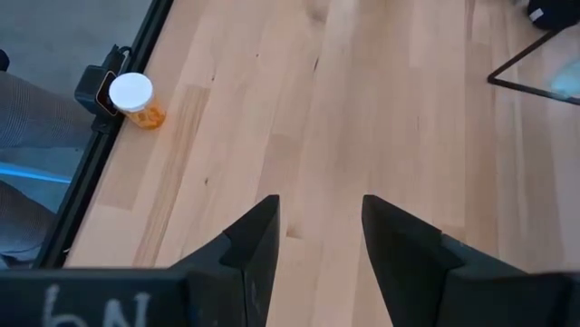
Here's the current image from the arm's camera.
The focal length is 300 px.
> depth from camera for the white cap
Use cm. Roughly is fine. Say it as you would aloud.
thirty-three centimetres
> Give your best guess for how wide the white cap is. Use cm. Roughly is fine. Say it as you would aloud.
five centimetres
